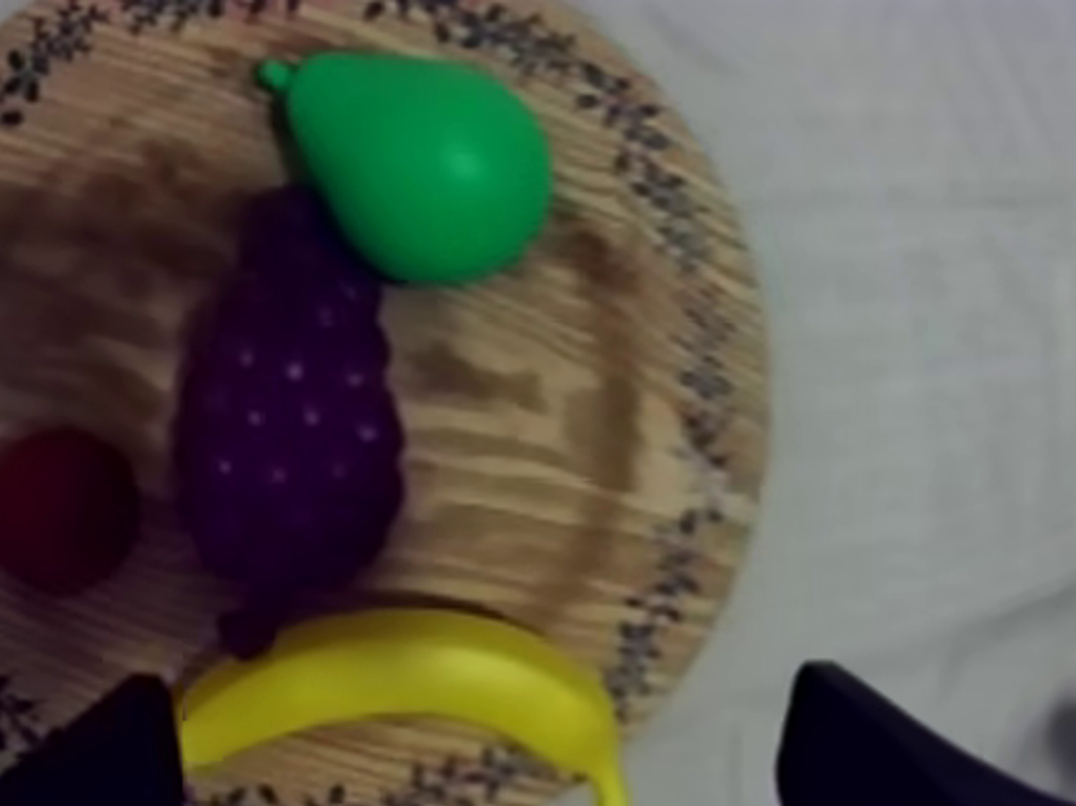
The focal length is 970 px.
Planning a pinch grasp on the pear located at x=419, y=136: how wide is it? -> about 6.2 cm
